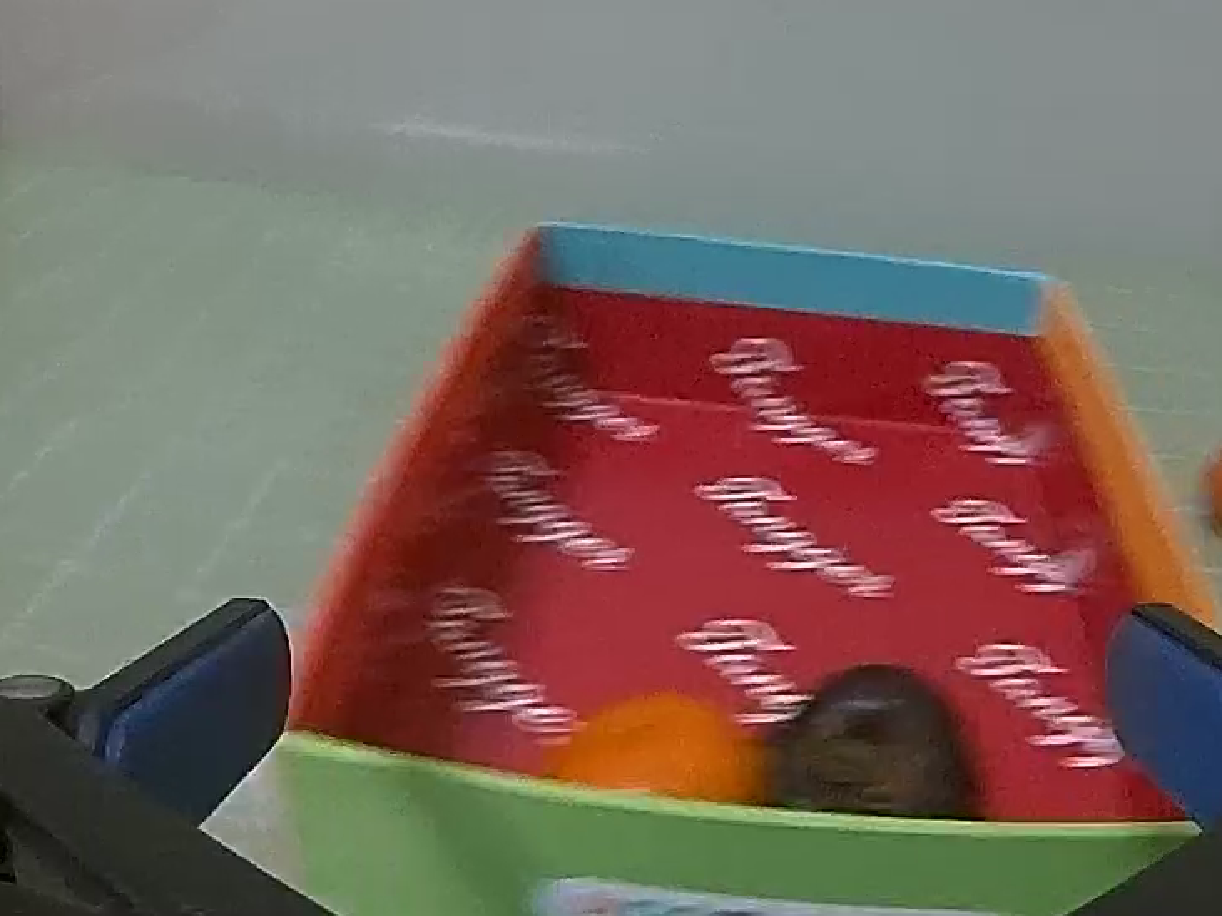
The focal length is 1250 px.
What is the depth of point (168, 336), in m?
0.419
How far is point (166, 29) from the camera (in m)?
0.597
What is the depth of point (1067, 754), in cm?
26.6
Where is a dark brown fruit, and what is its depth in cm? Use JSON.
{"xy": [875, 746], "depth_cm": 22.7}
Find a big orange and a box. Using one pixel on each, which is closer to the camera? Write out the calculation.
Big orange: pixel (642, 746), depth ≈ 21.2 cm
Box: pixel (707, 467), depth ≈ 37.1 cm
Compare the depths: 21.2 < 37.1
Answer: big orange
